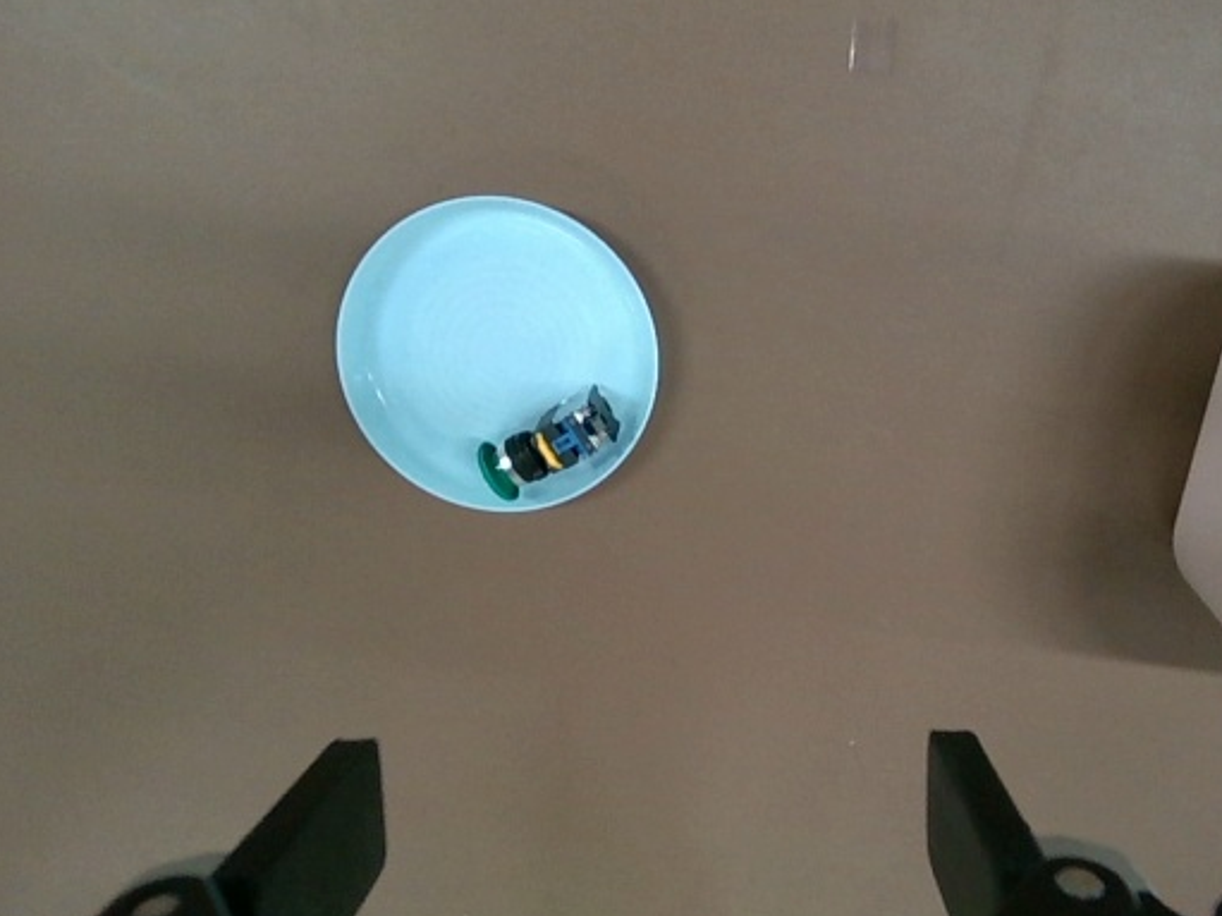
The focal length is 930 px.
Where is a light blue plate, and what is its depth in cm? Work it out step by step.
Pixel: (426, 333)
Endpoints: (335, 353), (658, 353)
Size in pixels = 658 - 335 = 323 px
Actual size ~ 18.6 cm
Depth = focal length * actual size / size in pixels = 930 * 18.6 / 323 = 53.6 cm
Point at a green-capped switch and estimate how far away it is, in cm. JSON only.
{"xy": [551, 448], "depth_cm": 52.4}
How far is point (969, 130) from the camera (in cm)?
50.9
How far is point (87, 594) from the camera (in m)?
0.593
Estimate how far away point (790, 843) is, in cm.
63.3
